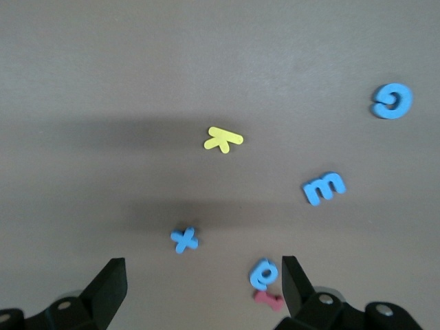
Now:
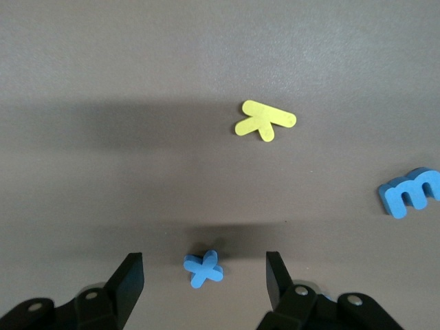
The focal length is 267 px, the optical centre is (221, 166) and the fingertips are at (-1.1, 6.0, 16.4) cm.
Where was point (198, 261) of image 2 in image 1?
[180, 234]
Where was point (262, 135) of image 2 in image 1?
[221, 149]
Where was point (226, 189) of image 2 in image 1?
[199, 184]
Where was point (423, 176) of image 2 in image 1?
[328, 177]
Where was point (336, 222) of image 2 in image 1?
[274, 208]
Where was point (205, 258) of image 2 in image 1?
[186, 232]
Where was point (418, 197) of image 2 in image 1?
[326, 191]
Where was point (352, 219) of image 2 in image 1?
[284, 206]
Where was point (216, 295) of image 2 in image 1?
[194, 259]
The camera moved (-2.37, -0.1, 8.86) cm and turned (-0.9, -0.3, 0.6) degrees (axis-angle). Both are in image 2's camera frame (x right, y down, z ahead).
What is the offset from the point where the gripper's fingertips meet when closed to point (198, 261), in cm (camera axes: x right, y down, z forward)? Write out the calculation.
In image 1: (180, 234)
Lens distortion: small
Corrected for the turn = (180, 234) rotated by (0.9, 0.3, -0.6) degrees = (182, 230)
Parallax in y = 230 - 261 = -31 px
Pixels from centre = 230 - 166 = 64 px
Depth = (focal length * move down - pixels from centre * move ahead) / parallax = (267 * (-0.1) - 64 * 8.86) / (-31) = (-26.7 - 567.04) / (-31) = -593.74 / (-31) = 19.2 cm
Right of the camera = (x - centre x) * depth / focal length = (198 - 221) * 19.2 / 267 = -1.7 cm
Down from the camera = (y - centre y) * depth / focal length = (261 - 166) * 19.2 / 267 = 6.8 cm
From the fingertips = (right, down, depth) - fingertips = (-1.7, 6.8, 19.2) - (-1.1, 6.0, 16.4) = (-0.6, 0.8, 2.8) cm
Would the fingertips close on that exact spot? no
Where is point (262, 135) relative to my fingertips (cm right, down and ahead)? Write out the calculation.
In image 1: (221, 149)
Lens distortion: small
Corrected for the turn = (221, 149) rotated by (0.9, 0.3, -0.6) degrees = (222, 145)
Parallax in x = 222 - 262 = -40 px
Pixels from centre = 222 - 221 = 1 px
Depth = (focal length * move right - pixels from centre * move ahead) / parallax = (267 * (-2.37) - 1 * 8.86) / (-40) = (-632.79 - 8.86) / (-40) = -641.65 / (-40) = 16.0 cm
Right of the camera = (x - centre x) * depth / focal length = (262 - 221) * 16.0 / 267 = 2.5 cm
Down from the camera = (y - centre y) * depth / focal length = (135 - 166) * 16.0 / 267 = -1.9 cm
From the fingertips = (right, down, depth) - fingertips = (2.5, -1.9, 16.0) - (-1.1, 6.0, 16.4) = (3.6, -7.9, -0.4) cm
Would the fingertips close on that exact spot? no
